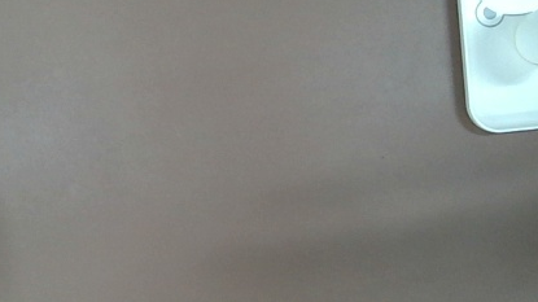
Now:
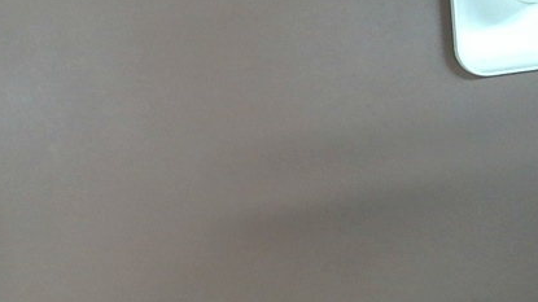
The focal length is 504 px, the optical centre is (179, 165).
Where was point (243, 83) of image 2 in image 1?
[260, 132]
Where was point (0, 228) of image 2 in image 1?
[15, 266]
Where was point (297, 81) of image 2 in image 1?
[313, 131]
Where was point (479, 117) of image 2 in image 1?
[490, 172]
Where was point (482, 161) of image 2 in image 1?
[495, 215]
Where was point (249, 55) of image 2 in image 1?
[267, 104]
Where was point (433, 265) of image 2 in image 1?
out of view
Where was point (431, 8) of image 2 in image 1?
[443, 66]
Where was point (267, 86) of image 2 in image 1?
[284, 135]
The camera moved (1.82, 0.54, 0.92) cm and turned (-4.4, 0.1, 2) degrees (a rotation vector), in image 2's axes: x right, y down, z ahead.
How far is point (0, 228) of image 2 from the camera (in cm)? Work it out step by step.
Same point in image 1: (15, 266)
Lens distortion: small
Corrected for the turn = (15, 266) rotated by (4.4, -0.1, -2) degrees = (19, 232)
Disparity in x = 19 − 0 = 19 px
Pixels from centre = 19 − 179 = -160 px
Depth = (focal length × move right − pixels from centre × move ahead) ÷ disparity = (504 × 1.82 − (-160) × 0.92) ÷ 19 = (917.28 − (-147.2)) ÷ 19 = 1064.48 ÷ 19 = 56.0 cm
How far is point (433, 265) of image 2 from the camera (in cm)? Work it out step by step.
Same point in image 1: out of view, so can't triangulate
Depth ≈ 55.7 cm
